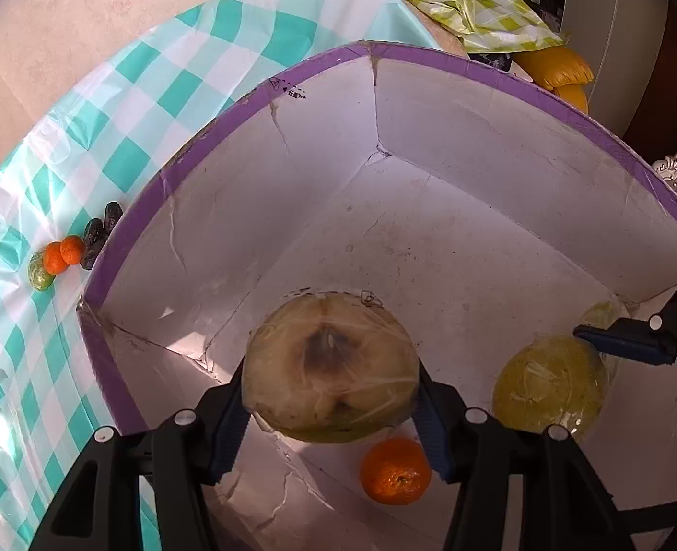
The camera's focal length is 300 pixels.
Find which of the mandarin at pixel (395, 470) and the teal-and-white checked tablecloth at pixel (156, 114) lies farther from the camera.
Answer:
The teal-and-white checked tablecloth is further away.
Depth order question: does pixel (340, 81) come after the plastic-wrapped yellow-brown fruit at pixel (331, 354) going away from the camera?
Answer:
yes
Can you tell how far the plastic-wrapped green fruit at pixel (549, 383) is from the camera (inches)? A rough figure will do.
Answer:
4 inches from the camera.
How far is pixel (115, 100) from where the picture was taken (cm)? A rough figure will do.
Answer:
It's 26 centimetres away.
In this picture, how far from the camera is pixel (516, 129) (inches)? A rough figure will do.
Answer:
That's 6 inches.
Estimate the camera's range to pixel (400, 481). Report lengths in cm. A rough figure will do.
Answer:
I'd say 12 centimetres.
